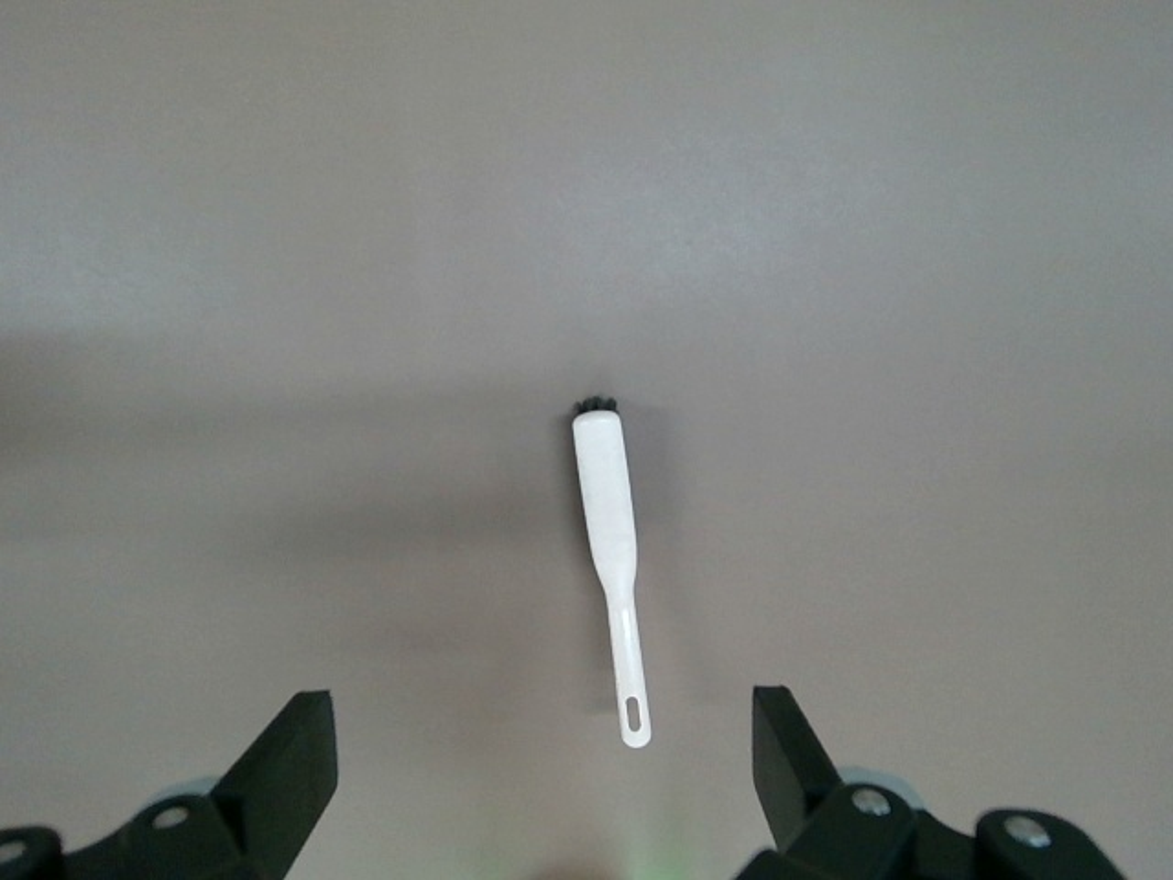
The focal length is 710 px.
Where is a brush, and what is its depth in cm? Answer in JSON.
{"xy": [611, 541], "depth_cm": 58.7}
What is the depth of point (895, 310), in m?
0.59
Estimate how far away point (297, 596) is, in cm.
64.0
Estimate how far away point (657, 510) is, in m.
0.62
